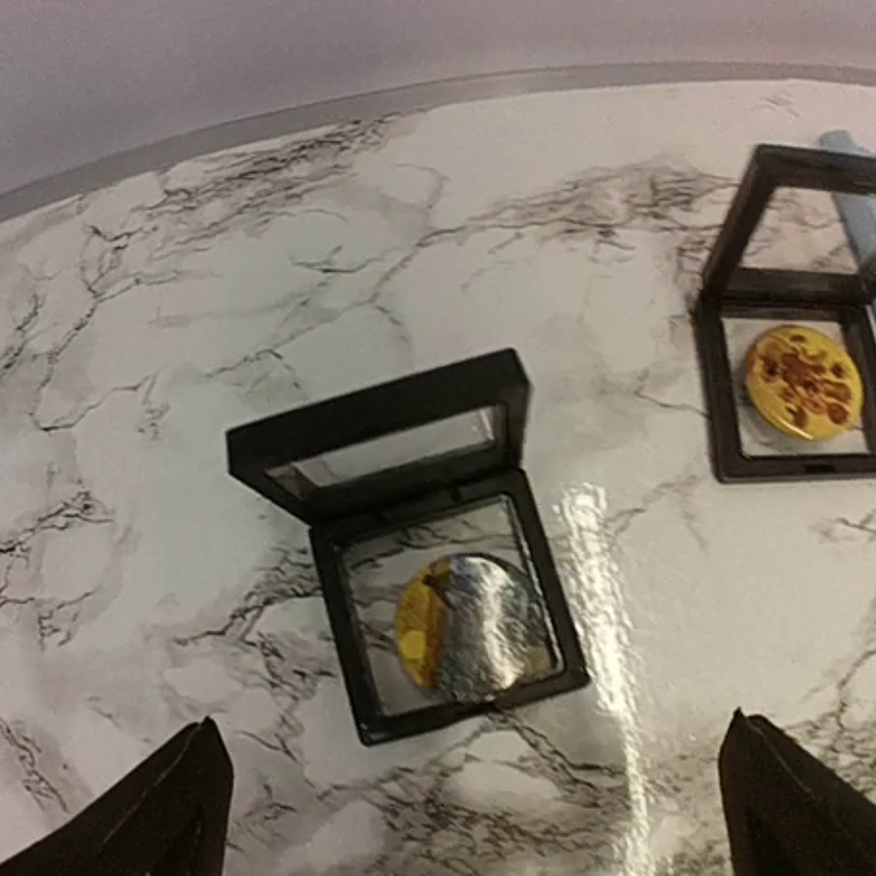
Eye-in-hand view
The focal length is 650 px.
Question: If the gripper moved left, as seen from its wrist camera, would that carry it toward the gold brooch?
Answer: No.

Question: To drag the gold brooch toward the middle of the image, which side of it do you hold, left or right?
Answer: Left.

